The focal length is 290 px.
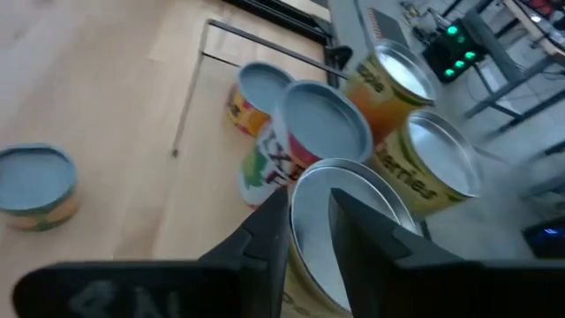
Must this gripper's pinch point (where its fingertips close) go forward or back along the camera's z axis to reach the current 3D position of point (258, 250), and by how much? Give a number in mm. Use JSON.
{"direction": "back", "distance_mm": 47}

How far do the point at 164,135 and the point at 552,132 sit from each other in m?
5.068

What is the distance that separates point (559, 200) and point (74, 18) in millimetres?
3952

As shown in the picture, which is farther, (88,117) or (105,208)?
(88,117)

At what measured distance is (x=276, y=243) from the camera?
2.81 inches

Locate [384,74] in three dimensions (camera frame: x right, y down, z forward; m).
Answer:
(0.078, -0.064, 0.218)

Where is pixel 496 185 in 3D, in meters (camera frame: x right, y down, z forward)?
(1.938, 0.248, 2.555)

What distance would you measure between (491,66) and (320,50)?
10.709 feet

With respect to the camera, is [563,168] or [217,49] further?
[563,168]

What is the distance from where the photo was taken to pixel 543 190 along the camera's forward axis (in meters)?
2.679

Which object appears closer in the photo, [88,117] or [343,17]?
[88,117]

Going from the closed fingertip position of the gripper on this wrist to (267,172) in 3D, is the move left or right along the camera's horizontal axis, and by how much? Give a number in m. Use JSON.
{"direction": "left", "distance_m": 0.020}

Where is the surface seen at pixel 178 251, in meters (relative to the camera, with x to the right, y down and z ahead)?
(-0.064, 0.058, 0.177)

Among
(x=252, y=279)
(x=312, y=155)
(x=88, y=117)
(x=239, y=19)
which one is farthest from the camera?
(x=239, y=19)

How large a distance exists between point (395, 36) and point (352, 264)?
12.267 feet

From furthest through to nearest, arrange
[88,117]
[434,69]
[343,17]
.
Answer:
[434,69]
[343,17]
[88,117]

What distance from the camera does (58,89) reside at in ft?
1.151

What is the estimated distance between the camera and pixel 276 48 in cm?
59.5

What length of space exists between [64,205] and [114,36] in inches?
11.46

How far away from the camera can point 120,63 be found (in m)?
0.410

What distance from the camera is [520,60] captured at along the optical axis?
280.7 cm

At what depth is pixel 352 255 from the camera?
8.1 centimetres

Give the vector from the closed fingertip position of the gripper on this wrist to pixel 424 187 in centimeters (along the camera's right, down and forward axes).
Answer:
(7.8, 0.0, 6.9)

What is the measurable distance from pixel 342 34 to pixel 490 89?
1.675m

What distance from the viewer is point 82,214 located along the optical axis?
293 mm

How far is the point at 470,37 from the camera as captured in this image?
2.965m

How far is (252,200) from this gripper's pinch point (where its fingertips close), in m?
0.107
